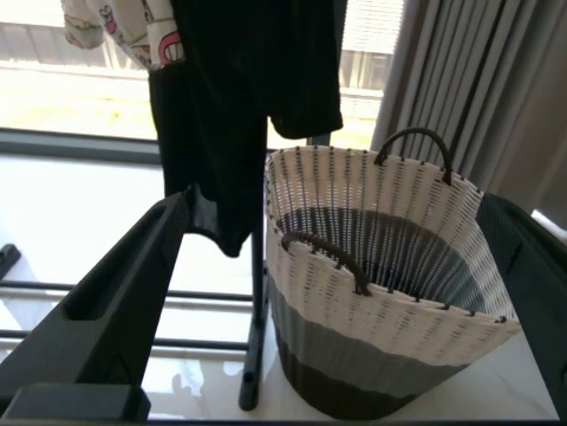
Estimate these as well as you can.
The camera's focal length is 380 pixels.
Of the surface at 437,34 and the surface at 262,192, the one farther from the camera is the surface at 437,34.
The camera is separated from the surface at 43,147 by 178.4 centimeters.
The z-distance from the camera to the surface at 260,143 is 69.8 centimeters.
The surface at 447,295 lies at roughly 93.9 centimeters from the camera.
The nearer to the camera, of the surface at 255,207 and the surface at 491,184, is the surface at 255,207.
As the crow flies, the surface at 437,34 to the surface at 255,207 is 74.5 centimeters.
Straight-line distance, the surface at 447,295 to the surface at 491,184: 58.8 centimeters.
